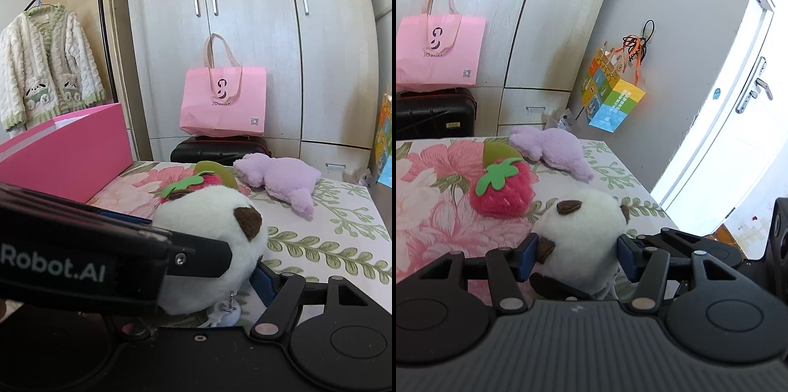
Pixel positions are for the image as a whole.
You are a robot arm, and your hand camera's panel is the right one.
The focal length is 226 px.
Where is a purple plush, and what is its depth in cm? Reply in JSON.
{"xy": [556, 148], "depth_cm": 28.4}
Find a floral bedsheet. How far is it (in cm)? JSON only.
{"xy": [423, 212], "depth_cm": 18.0}
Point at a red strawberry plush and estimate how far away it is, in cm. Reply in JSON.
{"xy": [504, 190], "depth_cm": 19.5}
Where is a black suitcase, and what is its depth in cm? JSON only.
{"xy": [429, 116], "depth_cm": 56.7}
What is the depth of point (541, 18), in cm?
71.0
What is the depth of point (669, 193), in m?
0.743
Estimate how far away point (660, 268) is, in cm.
8.3
